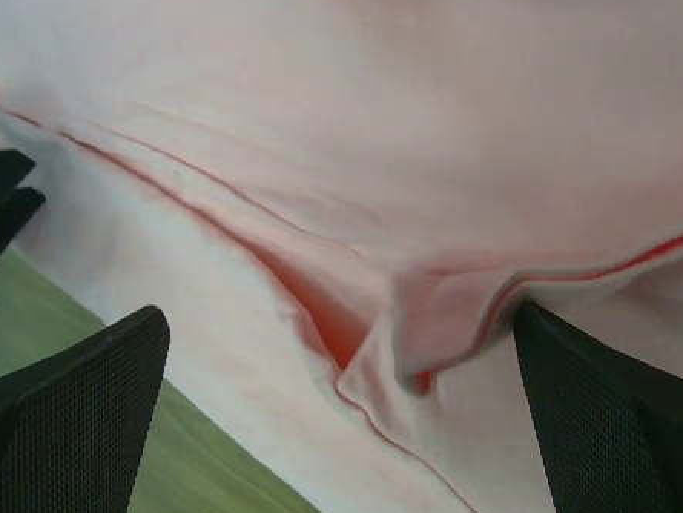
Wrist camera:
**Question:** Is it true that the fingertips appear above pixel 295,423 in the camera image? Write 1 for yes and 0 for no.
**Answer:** 1

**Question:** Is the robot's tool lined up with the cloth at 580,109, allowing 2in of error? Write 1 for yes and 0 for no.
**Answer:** 0

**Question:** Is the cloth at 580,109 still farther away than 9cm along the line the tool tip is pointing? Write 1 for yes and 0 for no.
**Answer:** 0

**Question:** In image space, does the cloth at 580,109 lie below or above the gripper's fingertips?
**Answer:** above

